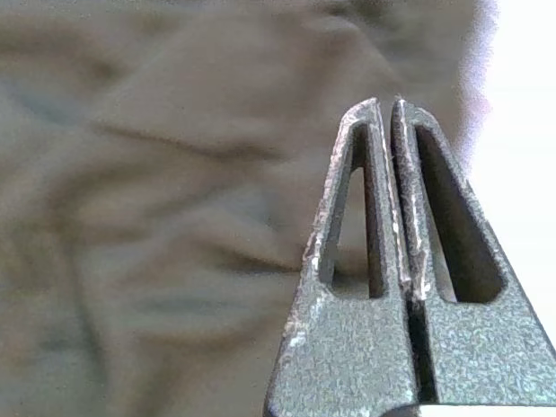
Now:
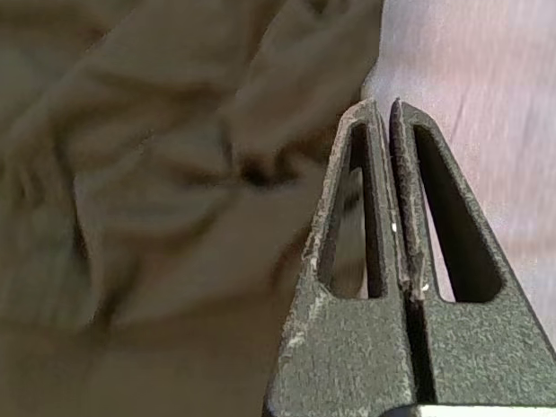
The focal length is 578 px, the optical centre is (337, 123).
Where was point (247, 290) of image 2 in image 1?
hidden
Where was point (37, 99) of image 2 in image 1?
[30, 154]
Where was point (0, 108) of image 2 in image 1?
out of view
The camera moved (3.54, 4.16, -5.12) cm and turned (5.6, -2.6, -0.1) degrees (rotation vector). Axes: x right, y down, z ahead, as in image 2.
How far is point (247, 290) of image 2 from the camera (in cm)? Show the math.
In image 1: hidden, so can't triangulate
Depth by eye ≈ 22.7 cm
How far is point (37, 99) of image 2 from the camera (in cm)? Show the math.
In image 1: (30, 154)
Lens distortion: small
Without the rotation = (30, 154) rotated by (-5.6, 2.6, 0.1) degrees = (60, 209)
Shift in y = 209 − 99 = 110 px
Pixels from centre = 209 − 123 = 86 px
Depth = (focal length × move down − pixels from centre × move ahead) ÷ shift = (578 × 4.16 − 86 × (-5.12)) ÷ 110 = (2404.48 − (-440.32)) ÷ 110 = 2844.8 ÷ 110 = 25.9 cm
